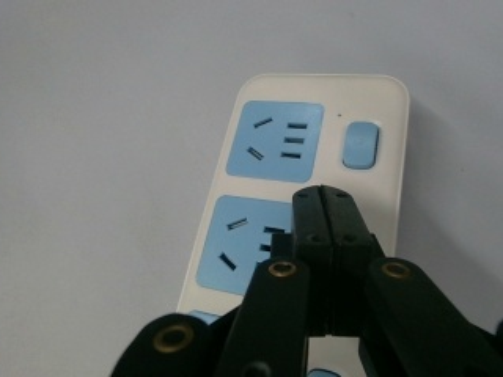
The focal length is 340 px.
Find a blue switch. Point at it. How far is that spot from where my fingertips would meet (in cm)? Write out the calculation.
Where the fingertips would meet: pixel (311, 208), depth ≈ 11.2 cm
Blue switch: pixel (360, 145), depth ≈ 12.3 cm
Forward = object depth − fingertip depth = 12.3 − 11.2 = 1.1 cm
Right of the fingertips ≈ 1.9 cm
Down from the fingertips ≈ -2.2 cm
Total distance = √(forward² + right² + down²) = √(1.1² + 1.9² + (-2.2)²) = 3.1 cm
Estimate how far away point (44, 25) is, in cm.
25.5
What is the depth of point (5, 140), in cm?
21.9
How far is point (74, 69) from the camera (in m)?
0.23
